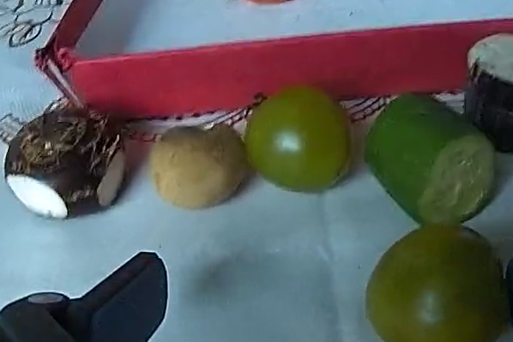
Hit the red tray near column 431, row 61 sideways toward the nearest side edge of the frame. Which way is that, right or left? Right
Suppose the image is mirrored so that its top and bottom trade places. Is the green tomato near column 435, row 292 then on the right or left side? Right
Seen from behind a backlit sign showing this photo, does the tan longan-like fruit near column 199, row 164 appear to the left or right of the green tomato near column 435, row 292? Right
